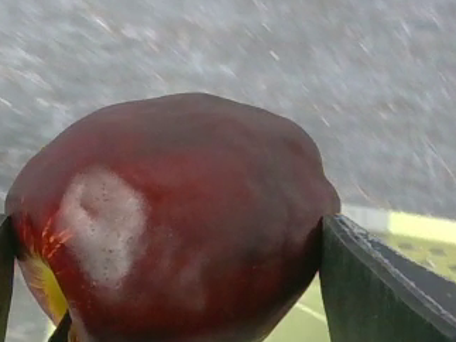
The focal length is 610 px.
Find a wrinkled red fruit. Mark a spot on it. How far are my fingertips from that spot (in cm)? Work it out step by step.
Where the fingertips would meet: pixel (168, 226), depth ≈ 15.0 cm
Wrinkled red fruit: pixel (167, 205), depth ≈ 12.6 cm
Forward = object depth − fingertip depth = 12.6 − 15.0 = -2.4 cm
Right of the fingertips ≈ 0.0 cm
Down from the fingertips ≈ -0.7 cm
Distance = √(forward² + right² + down²) = √((-2.4)² + 0.0² + (-0.7)²) = 2.5 cm
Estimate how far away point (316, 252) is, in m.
0.144
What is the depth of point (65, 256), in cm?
12.4
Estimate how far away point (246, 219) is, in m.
0.132
